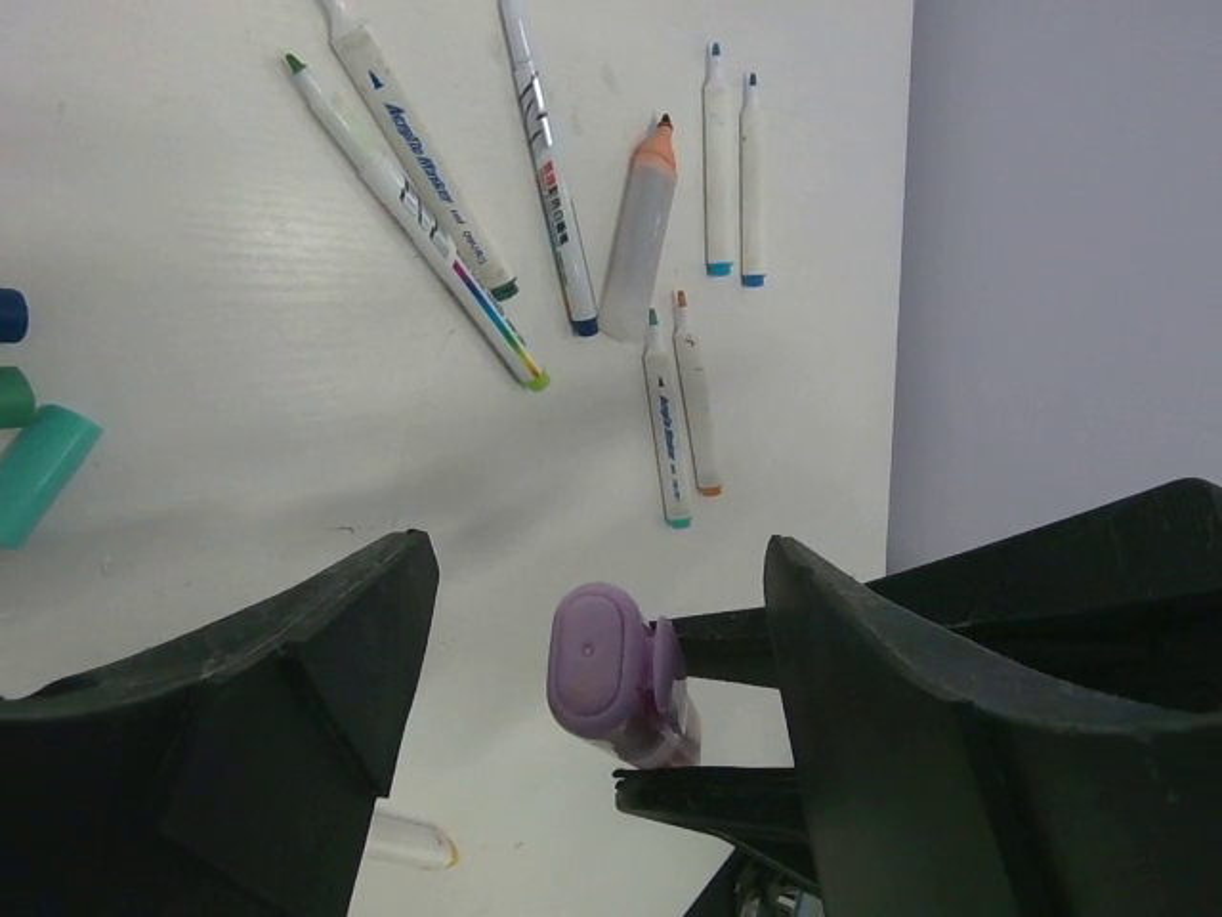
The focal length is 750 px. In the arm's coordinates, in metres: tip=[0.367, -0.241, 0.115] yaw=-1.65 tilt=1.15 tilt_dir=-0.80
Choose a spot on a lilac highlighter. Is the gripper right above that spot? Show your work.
Lilac highlighter: pixel (617, 677)
Spot straight below the gripper: (294, 492)
Offset right in the picture ≈ -0.032 m, after correcting for the viewing angle (in raw pixels, the point is right of the landing spot)
Offset up in the picture ≈ -0.010 m
Picture right, in the arm's axes = (cos(yaw), sin(yaw)) = (cos(-1.65), sin(-1.65)) = (-0.079, -0.997)
Picture up, in the arm's axes = (-sin(yaw), cos(yaw)) = (0.997, -0.079)
Move = offset right * picture right + offset up * picture up = -0.032 * (-0.079, -0.997) + (-0.010) * (0.997, -0.079) = (-0.007, 0.033) m
New position = tip + move = (0.367, -0.241) + (-0.007, 0.033) = (0.360, -0.208) m
Distance to move = sqrt((-0.007)^2 + 0.033^2) = 0.034 m
Lined up (within 0.02 m)? 0.034 >= 0.02, so no
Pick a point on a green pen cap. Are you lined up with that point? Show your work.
Green pen cap: pixel (52, 447)
Spot straight below the gripper: (294, 492)
Offset right in the picture ≈ -0.060 m
Offset up in the picture ≈ 0.018 m
Picture right, in the arm's axes = (cos(yaw), sin(yaw)) = (cos(-1.65), sin(-1.65)) = (-0.079, -0.997)
Picture up, in the arm's axes = (-sin(yaw), cos(yaw)) = (0.997, -0.079)
Move = offset right * picture right + offset up * picture up = -0.060 * (-0.079, -0.997) + 0.018 * (0.997, -0.079) = (0.023, 0.058) m
New position = tip + move = (0.367, -0.241) + (0.023, 0.058) = (0.390, -0.183) m
Distance to move = sqrt(0.023^2 + 0.058^2) = 0.062 m
Lined up (within 0.02 m)? 0.062 >= 0.02, so no
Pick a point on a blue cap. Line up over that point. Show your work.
Blue cap: pixel (14, 314)
Spot straight below the gripper: (294, 492)
Offset right in the picture ≈ -0.065 m
Offset up in the picture ≈ 0.045 m
Picture right, in the arm's axes = (cos(yaw), sin(yaw)) = (cos(-1.65), sin(-1.65)) = (-0.079, -0.997)
Picture up, in the arm's axes = (-sin(yaw), cos(yaw)) = (0.997, -0.079)
Move = offset right * picture right + offset up * picture up = -0.065 * (-0.079, -0.997) + 0.045 * (0.997, -0.079) = (0.050, 0.061) m
New position = tip + move = (0.367, -0.241) + (0.050, 0.061) = (0.417, -0.180) m
Distance to move = sqrt(0.050^2 + 0.061^2) = 0.079 m
Already lined up (within 0.02 m)? 0.079 >= 0.02, so no
